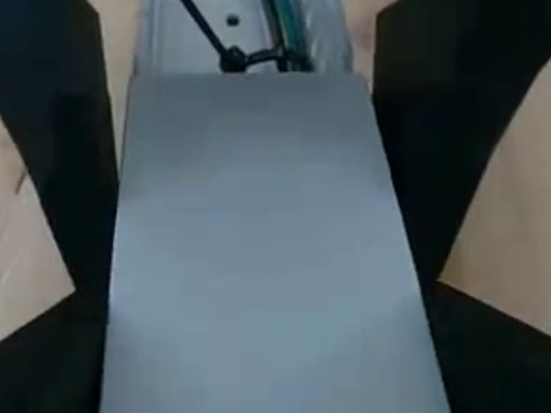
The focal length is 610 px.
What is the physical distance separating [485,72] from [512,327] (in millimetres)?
41

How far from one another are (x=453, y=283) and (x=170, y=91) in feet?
0.322

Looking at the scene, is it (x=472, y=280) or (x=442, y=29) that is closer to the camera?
(x=442, y=29)

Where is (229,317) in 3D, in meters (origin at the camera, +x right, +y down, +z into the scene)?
(-0.007, 0.016, 0.088)

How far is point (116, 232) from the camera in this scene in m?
0.094

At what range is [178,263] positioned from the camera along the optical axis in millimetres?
91

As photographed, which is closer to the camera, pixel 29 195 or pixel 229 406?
pixel 229 406

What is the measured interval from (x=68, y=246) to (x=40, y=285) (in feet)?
0.239

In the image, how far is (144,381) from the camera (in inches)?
3.24

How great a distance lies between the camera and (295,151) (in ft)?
0.339

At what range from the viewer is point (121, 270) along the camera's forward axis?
9.0 cm

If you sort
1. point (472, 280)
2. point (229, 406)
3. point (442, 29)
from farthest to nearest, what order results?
point (472, 280) > point (442, 29) > point (229, 406)

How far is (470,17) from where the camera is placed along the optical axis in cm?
10.0

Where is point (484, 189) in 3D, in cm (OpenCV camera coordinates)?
(6.1, -0.5, 18.8)

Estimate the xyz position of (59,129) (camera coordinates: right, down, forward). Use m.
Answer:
(-0.034, -0.012, 0.093)

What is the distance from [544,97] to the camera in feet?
0.697

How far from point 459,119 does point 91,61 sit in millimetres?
61

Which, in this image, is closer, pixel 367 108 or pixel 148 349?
pixel 148 349

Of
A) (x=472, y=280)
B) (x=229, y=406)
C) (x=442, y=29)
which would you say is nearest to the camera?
(x=229, y=406)

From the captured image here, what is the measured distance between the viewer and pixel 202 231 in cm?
9.4

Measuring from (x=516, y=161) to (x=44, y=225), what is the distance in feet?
0.472

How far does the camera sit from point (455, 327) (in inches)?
3.60
